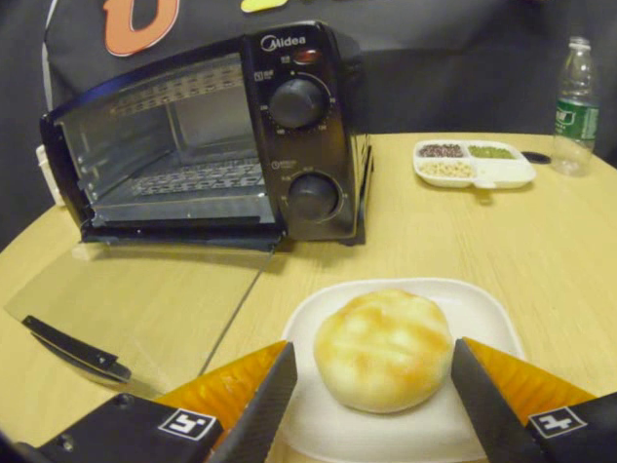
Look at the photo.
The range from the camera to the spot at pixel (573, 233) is 223mm.
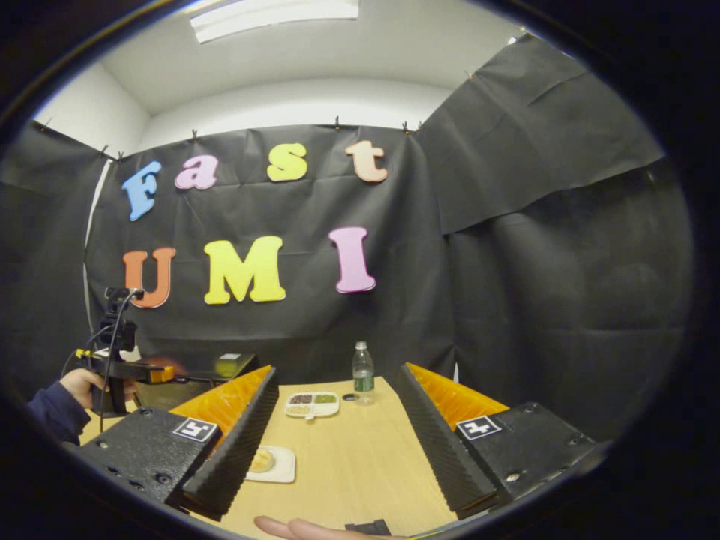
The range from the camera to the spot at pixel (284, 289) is 967mm.
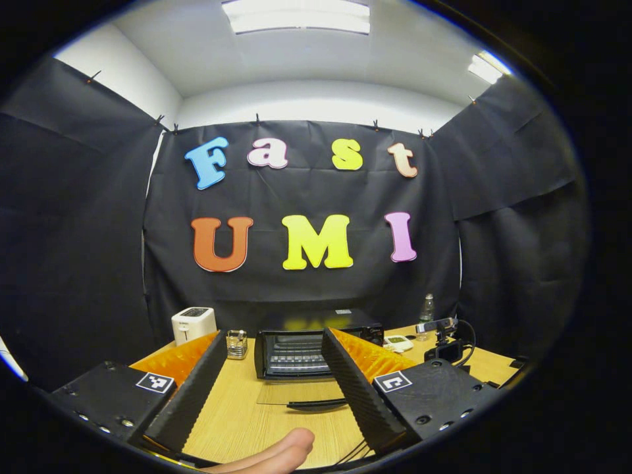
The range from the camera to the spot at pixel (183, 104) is 1260mm.
